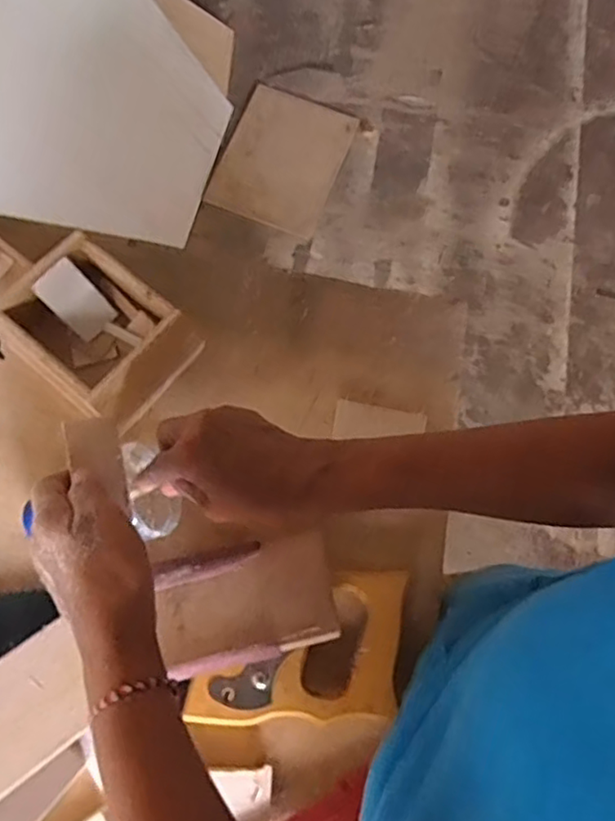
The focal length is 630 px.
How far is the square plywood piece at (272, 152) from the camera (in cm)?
142.7
